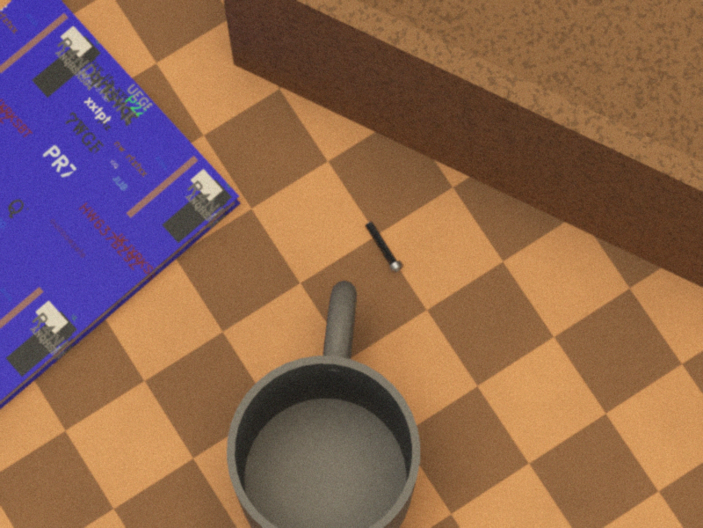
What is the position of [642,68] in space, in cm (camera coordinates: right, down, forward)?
(12.4, -8.3, 91.7)

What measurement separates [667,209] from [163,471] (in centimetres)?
23.1

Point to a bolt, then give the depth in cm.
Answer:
(384, 248), 89.7 cm

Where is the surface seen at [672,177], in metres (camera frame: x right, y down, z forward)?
(0.117, -0.032, 0.785)

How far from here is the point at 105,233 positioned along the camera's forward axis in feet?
2.920

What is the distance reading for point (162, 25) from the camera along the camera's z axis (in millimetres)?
924

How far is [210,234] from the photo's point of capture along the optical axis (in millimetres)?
903

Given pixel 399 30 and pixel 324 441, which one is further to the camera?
pixel 324 441

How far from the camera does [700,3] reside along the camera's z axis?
0.923 m

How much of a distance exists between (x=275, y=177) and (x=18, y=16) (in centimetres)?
12.8

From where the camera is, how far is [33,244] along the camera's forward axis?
2.916ft

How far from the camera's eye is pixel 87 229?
0.890 metres

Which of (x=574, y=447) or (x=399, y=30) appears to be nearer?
(x=399, y=30)

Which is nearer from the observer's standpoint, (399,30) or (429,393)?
(399,30)

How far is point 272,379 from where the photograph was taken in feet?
2.640

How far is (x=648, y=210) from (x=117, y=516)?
247 mm

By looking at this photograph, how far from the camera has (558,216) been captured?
901 millimetres

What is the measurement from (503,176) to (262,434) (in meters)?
0.145
